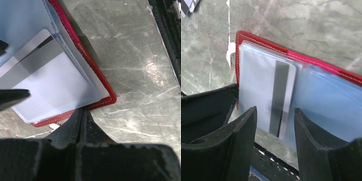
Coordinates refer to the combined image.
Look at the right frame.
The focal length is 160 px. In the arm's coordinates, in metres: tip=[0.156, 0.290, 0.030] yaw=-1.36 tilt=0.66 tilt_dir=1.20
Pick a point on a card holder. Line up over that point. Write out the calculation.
Card holder: pixel (351, 102)
Going straight down, the gripper lands at: (281, 104)
Error right in the image ~ 0.060 m
Error up in the image ~ 0.020 m
Image right, in the arm's axes = (cos(yaw), sin(yaw)) = (cos(-1.36), sin(-1.36)) = (0.209, -0.978)
Image up, in the arm's axes = (-sin(yaw), cos(yaw)) = (0.978, 0.209)
Move = error right * image right + error up * image up = 0.060 * (0.209, -0.978) + 0.020 * (0.978, 0.209) = (0.032, -0.054) m
Target = tip + move = (0.156, 0.290) + (0.032, -0.054) = (0.188, 0.236) m
Length of the move = sqrt(0.032**2 + (-0.054)**2) = 0.063 m
Already lined up (within 0.02 m)? 0.063 >= 0.02, so no
